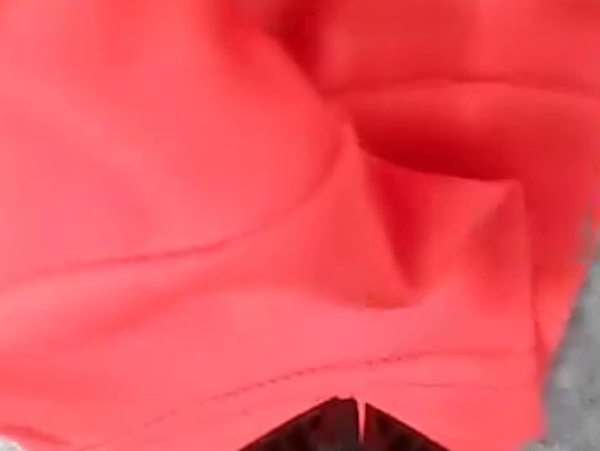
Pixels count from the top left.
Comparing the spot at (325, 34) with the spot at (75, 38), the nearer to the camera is the spot at (75, 38).
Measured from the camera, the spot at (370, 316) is 140 millimeters away.
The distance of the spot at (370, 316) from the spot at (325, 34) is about 48 millimeters.
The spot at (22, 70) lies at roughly 102 millimeters from the camera.
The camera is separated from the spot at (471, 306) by 139 millimeters.
